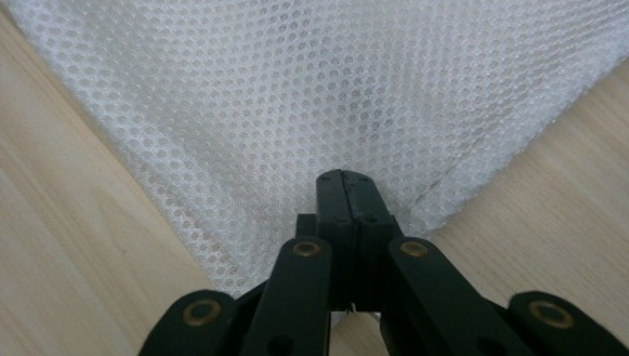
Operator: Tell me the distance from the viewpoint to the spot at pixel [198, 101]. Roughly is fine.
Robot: 11 centimeters
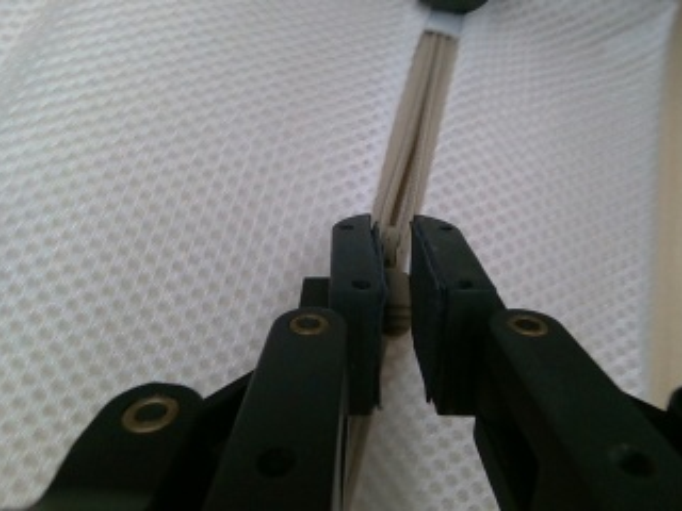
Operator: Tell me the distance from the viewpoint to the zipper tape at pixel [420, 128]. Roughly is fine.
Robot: 14 centimeters
